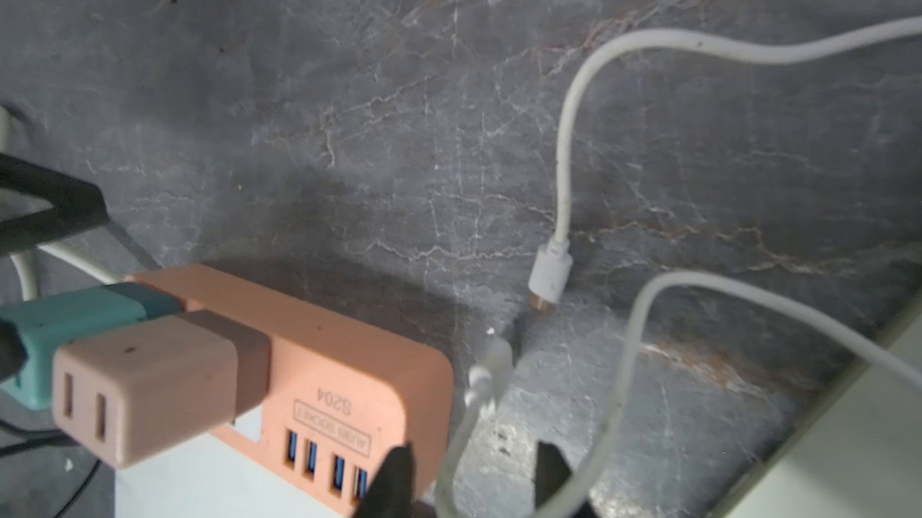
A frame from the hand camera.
Prompt: Robot, is the teal charger under 7.1 cm from your finger tips?
[1] No
[2] Yes
Response: 1

